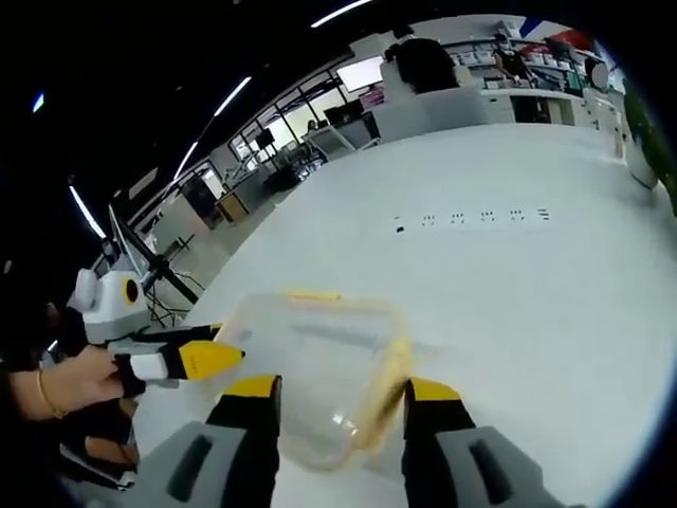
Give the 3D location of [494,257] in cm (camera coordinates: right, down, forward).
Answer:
(16.7, -1.4, 19.8)

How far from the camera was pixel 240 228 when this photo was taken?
12.037 ft

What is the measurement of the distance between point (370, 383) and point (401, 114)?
87.4cm

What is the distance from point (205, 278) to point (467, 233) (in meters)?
3.245

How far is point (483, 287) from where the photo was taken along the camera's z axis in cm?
18.3

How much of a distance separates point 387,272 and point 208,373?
0.215 meters

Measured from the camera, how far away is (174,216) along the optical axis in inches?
175.98

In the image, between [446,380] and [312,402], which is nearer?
[446,380]

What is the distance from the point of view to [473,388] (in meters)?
0.128

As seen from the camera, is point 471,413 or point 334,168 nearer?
point 471,413

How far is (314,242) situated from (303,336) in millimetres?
211

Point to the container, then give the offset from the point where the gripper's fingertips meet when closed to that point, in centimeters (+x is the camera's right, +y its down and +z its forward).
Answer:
(317, 365), offset (-3.3, 3.9, 8.0)

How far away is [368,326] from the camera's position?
0.714ft

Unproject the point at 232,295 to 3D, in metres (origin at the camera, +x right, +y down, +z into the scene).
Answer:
(-0.221, 0.052, 0.421)

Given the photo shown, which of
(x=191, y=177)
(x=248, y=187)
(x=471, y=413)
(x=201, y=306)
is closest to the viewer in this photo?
(x=471, y=413)

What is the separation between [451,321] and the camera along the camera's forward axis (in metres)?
0.179

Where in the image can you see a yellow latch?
[389, 367]

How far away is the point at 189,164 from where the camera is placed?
174.34 inches

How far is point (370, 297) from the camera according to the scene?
246 mm
